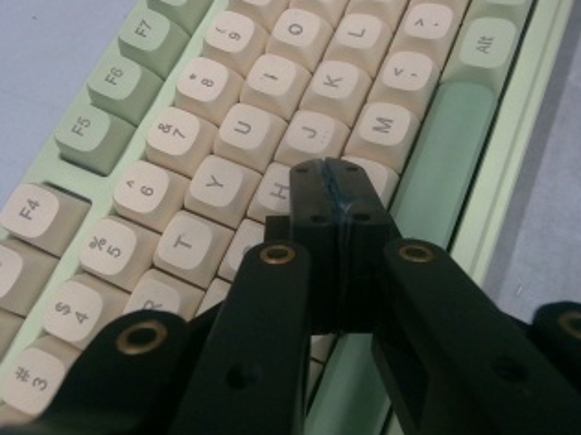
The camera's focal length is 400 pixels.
What depth does the camera see point <578, 54> at? [m]
0.139 m
What depth does the camera see point <543, 264> at? [m]
0.119 m
What depth does the camera see point <187, 174> at? [m]
0.119 m
What depth does the camera see point <161, 253> at? [m]
0.110 m
What depth does the camera see point <439, 176> at? [m]
0.106 m
What depth does the camera see point <410, 222> at? [m]
0.103 m
What's the z-distance of point <141, 43> from the camera? [m]
0.129 m
What's the spatial distance between point <161, 253> and point <187, 174>? [m]
0.025 m
